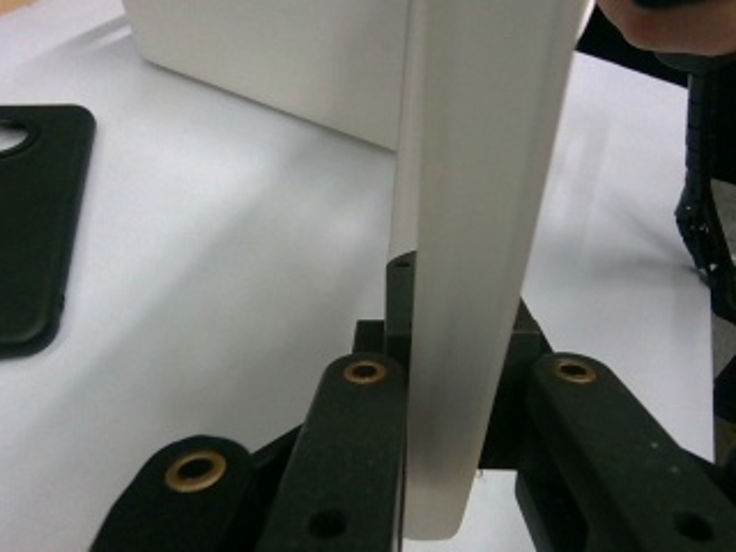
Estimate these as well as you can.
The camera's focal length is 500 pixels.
- Which object has the greater depth, the case at (474, 231) or point (157, 171)?
= point (157, 171)
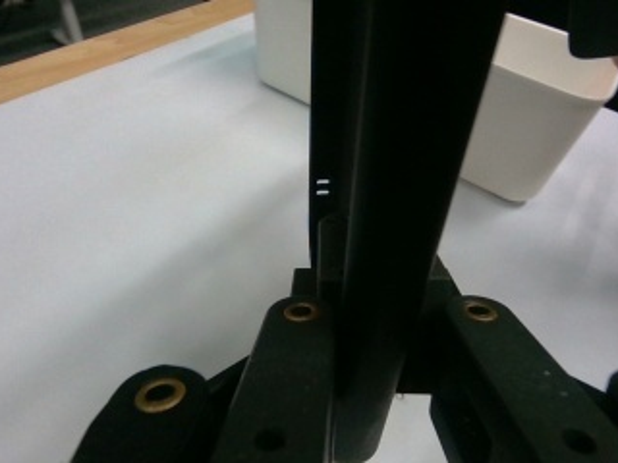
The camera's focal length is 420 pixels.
- Which object has the greater depth, point (568, 433) or point (45, 342)?
= point (45, 342)
